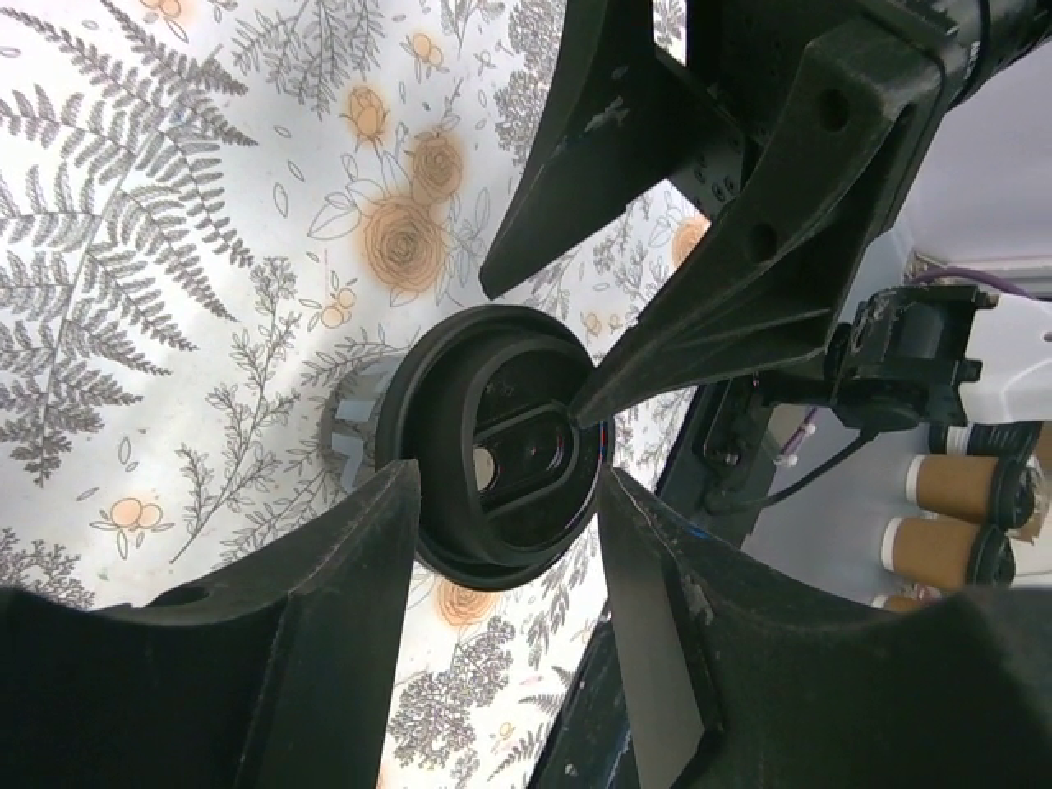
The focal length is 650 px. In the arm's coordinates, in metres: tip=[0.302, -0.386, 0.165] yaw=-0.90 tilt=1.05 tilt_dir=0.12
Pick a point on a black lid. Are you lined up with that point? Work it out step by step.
Black lid: at (495, 449)
Where the gripper would land if it went straight down: (424, 462)
Error right in the image: about 0.026 m
Error up in the image: about 0.001 m
Image right, in the arm's axes = (cos(yaw), sin(yaw)) = (cos(-0.90), sin(-0.90)) = (0.622, -0.783)
Image up, in the arm's axes = (-sin(yaw), cos(yaw)) = (0.783, 0.622)
Move = error right * image right + error up * image up = 0.026 * (0.622, -0.783) + 0.001 * (0.783, 0.622) = (0.017, -0.020) m
Target = tip + move = (0.302, -0.386) + (0.017, -0.020) = (0.319, -0.406) m
Length of the move = sqrt(0.017^2 + (-0.020)^2) = 0.026 m
Lined up (within 0.02 m)? 0.026 >= 0.02, so no
